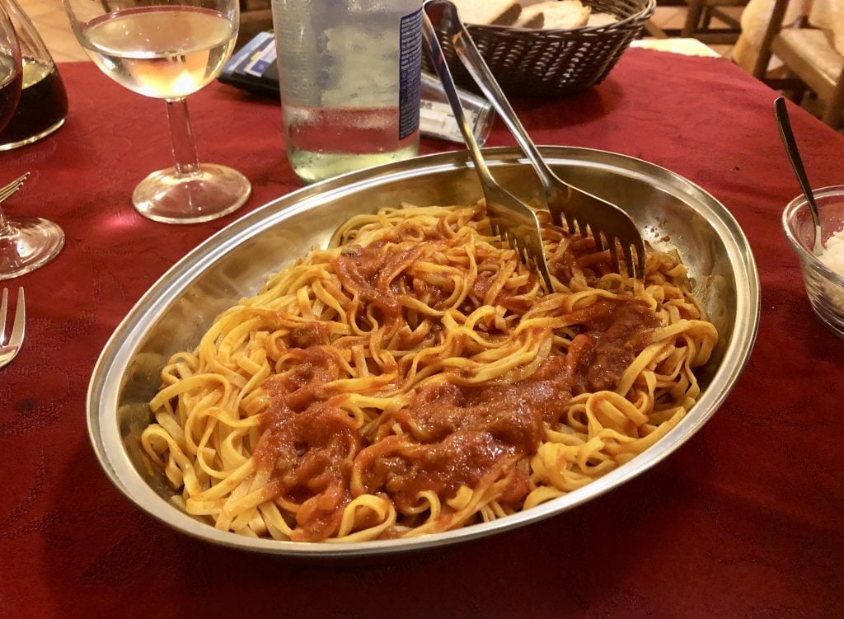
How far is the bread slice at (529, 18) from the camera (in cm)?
62.7
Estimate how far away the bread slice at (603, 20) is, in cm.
65.1
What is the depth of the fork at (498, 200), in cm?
42.0
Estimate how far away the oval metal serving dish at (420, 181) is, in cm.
37.9
